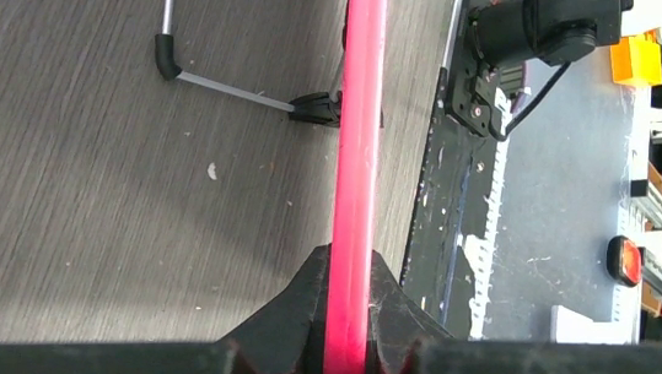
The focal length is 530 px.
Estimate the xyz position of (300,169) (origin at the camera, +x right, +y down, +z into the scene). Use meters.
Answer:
(-0.021, -0.012, 0.377)

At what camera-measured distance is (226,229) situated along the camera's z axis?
333 mm

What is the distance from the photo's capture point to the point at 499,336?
53.7 centimetres

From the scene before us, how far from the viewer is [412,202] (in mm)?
461

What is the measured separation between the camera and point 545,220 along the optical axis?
2.068 ft

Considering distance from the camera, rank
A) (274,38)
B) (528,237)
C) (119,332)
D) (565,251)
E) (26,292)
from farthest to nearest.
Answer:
(565,251)
(528,237)
(274,38)
(119,332)
(26,292)

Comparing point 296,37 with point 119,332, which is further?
point 296,37

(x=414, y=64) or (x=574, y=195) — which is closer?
(x=414, y=64)

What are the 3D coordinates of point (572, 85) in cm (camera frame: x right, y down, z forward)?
(33.3, -14.0, 71.6)

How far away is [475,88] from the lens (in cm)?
52.8

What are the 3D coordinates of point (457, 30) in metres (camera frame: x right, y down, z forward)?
(0.126, -0.156, 0.523)

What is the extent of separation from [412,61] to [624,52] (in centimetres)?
53.6

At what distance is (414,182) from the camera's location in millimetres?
465

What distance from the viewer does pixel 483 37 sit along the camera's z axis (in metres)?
0.52

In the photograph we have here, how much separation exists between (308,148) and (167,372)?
1.155 ft

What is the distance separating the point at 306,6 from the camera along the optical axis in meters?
0.39

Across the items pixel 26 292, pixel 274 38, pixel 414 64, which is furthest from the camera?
pixel 414 64

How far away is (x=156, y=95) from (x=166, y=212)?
6.8cm

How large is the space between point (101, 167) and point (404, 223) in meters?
0.25

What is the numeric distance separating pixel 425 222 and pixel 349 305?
39.6 centimetres

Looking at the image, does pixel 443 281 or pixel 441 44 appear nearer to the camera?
pixel 443 281

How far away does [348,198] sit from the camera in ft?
0.27
